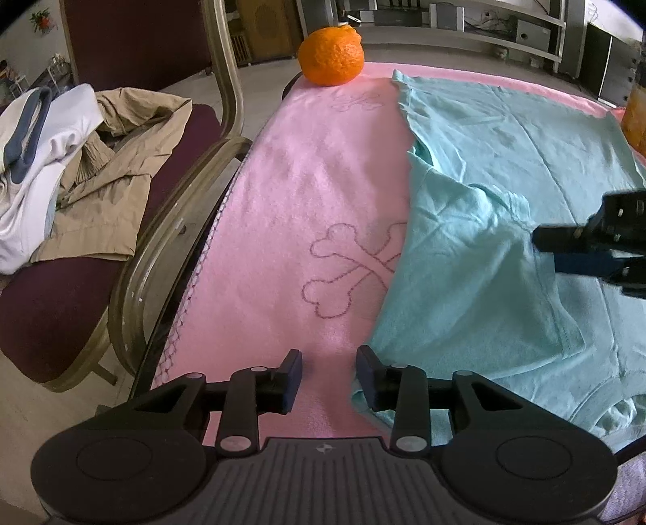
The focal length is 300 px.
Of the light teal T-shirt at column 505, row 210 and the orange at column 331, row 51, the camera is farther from the orange.
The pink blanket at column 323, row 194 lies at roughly 23.4 cm from the camera.
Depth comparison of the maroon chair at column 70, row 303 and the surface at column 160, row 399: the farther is the maroon chair at column 70, row 303.
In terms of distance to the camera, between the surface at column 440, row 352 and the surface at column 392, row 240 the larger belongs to the surface at column 392, row 240.
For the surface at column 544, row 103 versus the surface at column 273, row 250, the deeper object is the surface at column 544, row 103.
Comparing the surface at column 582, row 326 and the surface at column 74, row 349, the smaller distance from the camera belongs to the surface at column 582, row 326.
